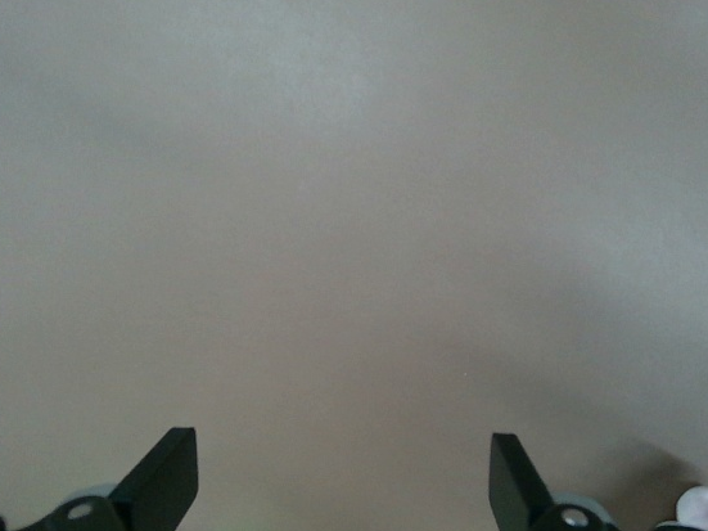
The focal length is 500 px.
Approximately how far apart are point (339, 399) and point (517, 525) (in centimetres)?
46.8

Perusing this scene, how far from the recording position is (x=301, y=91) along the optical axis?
0.51 metres

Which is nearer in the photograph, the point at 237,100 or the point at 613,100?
the point at 613,100

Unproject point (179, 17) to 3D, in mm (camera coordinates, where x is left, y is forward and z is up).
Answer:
(176, 512, 250)

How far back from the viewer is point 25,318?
0.61m

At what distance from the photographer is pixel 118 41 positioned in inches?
20.73

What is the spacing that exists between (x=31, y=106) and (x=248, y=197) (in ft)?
0.85

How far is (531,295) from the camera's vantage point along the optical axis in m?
0.52

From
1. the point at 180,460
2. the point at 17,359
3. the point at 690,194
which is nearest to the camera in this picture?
the point at 180,460

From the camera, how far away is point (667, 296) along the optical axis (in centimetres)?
49.7

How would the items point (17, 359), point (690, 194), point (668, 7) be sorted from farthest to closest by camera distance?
point (17, 359) > point (690, 194) > point (668, 7)

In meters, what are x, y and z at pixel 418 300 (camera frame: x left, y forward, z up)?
(-0.070, 0.536, -0.038)

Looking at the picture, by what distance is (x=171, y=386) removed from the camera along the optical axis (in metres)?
0.60

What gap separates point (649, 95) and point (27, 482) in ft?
2.84

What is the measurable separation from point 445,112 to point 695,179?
0.25 metres

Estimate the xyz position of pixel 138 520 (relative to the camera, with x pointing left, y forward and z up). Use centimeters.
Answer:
(5.1, 11.7, -6.0)

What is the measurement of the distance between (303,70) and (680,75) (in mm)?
360

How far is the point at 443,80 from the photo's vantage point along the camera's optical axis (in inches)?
19.13

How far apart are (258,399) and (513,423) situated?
295mm

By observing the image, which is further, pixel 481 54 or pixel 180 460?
pixel 481 54

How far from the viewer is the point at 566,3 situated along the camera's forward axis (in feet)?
1.50

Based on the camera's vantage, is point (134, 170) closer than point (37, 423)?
Yes

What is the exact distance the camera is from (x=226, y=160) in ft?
1.75
